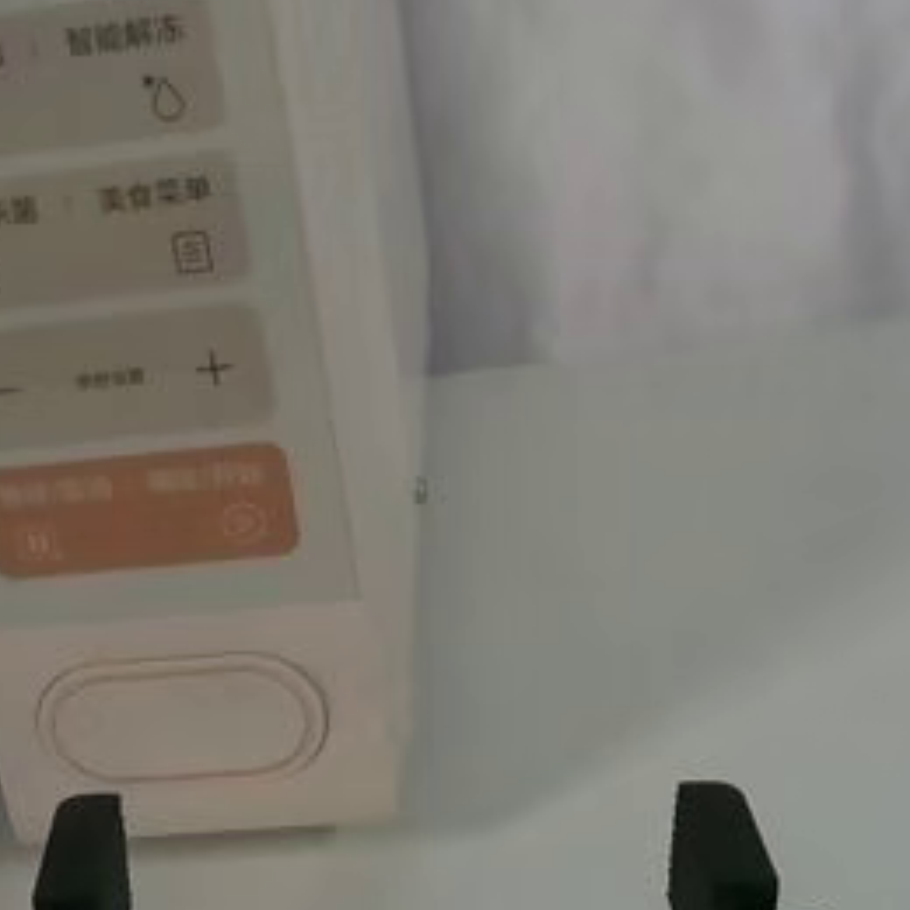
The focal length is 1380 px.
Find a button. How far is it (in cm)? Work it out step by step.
Location: (187, 719)
Endpoints: (40, 730), (326, 707)
Span in pixels = √((326 − 40)² + (730 − 707)²) = 287 px
Actual span ≈ 5.7 cm
Distance = focal length × actual span ÷ span in pixels = 1380 × 5.7 ÷ 287 = 27.4 cm
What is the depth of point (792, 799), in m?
0.287
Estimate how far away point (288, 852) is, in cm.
29.2
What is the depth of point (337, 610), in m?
0.256
